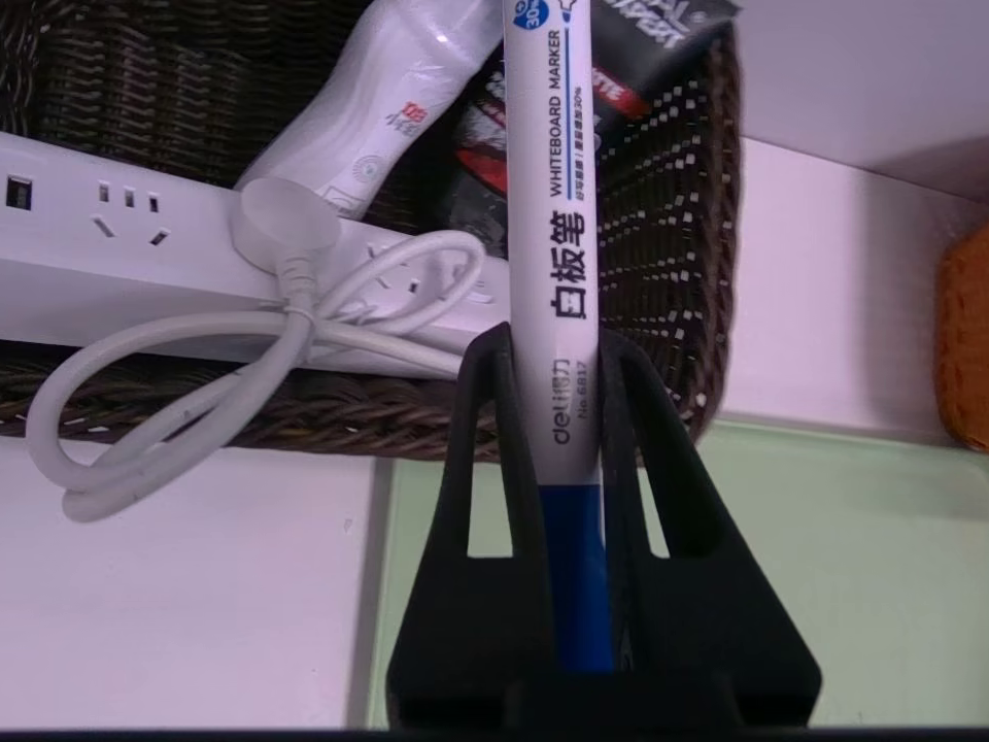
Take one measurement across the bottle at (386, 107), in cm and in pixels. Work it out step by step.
Physical size ~ 3.6 cm
Opposite edges: (335, 67), (419, 133)
Size in pixels = sqrt((419 - 335)**2 + (133 - 67)**2) = 107 px
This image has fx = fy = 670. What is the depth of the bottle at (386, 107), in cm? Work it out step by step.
Distance from the camera = focal length * physical size / size in pixels = 670 * 3.6 / 107 = 22.5 cm
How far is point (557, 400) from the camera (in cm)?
11.9
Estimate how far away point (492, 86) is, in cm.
24.8
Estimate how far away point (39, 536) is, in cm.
26.4
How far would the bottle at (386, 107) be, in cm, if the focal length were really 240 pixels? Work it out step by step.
Distance from the camera = focal length * physical size / size in pixels = 240 * 3.6 / 107 = 8.1 cm
